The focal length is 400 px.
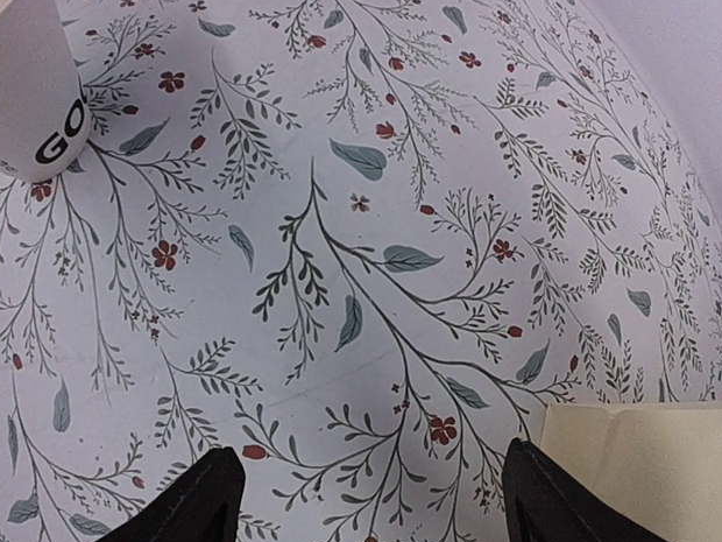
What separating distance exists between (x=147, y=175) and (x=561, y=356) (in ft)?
0.838

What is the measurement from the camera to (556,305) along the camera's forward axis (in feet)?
0.727

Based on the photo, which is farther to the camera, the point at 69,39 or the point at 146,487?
the point at 69,39

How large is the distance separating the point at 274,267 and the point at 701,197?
16.44 inches

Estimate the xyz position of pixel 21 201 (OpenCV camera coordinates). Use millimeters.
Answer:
(-186, -37, 160)

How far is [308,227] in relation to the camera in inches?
7.70

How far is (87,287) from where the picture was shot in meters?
0.163

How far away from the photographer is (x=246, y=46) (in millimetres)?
211

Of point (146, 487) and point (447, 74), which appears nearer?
point (146, 487)

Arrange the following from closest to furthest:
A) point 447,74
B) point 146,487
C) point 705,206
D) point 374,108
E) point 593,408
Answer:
point 146,487, point 593,408, point 374,108, point 447,74, point 705,206

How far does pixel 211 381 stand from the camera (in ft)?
0.555

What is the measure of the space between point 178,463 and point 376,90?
0.755ft

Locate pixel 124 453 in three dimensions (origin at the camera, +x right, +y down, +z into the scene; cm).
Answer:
(-11.2, 8.6, 15.1)

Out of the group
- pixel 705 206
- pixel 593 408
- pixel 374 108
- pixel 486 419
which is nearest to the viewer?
pixel 593 408

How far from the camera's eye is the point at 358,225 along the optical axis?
0.202 meters

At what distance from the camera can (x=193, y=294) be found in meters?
0.176

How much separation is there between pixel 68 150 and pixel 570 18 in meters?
0.436

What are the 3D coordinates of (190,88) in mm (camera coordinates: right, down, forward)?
(-98, -104, 196)

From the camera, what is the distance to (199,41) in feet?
0.671

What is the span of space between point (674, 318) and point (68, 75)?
430 millimetres

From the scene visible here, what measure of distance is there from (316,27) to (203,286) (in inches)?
7.05

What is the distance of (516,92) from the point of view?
0.254m

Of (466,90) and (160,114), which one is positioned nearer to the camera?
(160,114)
